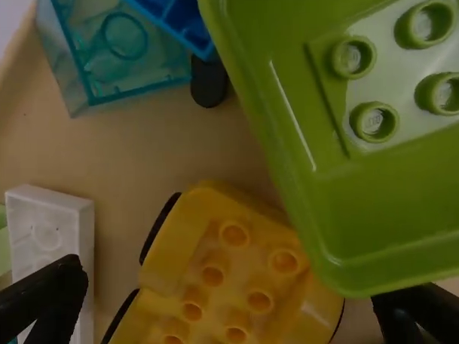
tool tip to the white brick at <48, 223> along axis (cm): 2
end effector aim correction toward the white brick at <48, 223> (cm): left by 7 / up by 0
